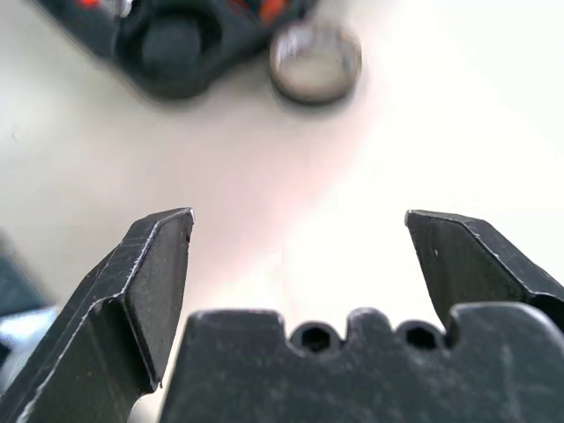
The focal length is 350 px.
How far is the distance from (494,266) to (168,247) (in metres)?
0.07

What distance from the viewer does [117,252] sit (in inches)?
2.71

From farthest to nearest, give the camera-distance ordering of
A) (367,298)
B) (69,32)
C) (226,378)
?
(69,32) → (367,298) → (226,378)

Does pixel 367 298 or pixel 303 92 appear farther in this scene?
pixel 303 92

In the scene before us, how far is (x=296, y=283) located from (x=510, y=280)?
10.8 cm

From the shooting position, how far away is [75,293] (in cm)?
6.1

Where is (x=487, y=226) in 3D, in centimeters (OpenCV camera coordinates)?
(4.7, 0.4, 7.8)

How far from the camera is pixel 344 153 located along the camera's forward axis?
0.614 feet

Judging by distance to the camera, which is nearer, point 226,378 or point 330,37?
point 226,378

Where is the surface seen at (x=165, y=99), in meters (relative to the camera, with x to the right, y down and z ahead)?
(-0.065, -0.063, 0.201)

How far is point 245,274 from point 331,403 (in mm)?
125

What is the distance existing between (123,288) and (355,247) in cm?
12.7

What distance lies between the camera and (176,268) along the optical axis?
8.7cm

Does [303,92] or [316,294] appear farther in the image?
[303,92]

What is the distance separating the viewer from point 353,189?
180 mm

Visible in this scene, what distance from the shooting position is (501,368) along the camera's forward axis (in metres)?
0.05

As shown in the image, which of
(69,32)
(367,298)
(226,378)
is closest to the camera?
(226,378)

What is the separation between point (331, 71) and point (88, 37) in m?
0.14

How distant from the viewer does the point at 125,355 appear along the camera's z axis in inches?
2.52

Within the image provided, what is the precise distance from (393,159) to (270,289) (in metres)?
0.09

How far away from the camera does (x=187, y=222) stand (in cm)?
9.9

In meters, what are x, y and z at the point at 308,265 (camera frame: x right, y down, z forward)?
(0.015, 0.027, 0.167)

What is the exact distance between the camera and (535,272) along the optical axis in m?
0.06
